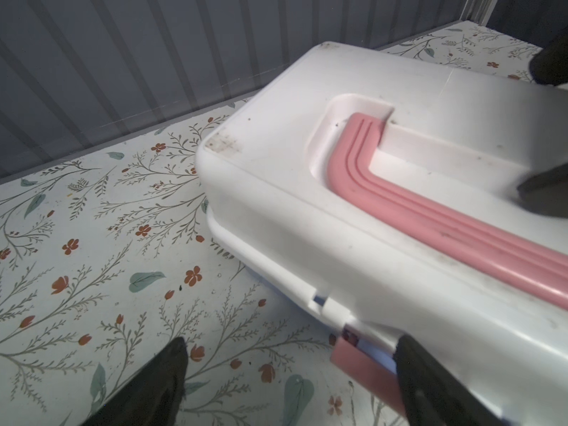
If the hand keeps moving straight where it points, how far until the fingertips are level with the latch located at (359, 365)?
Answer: 0.6 cm
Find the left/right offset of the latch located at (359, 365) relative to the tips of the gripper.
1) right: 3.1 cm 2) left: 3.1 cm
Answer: 1
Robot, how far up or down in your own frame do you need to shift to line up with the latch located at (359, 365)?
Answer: Down: 1.7 cm
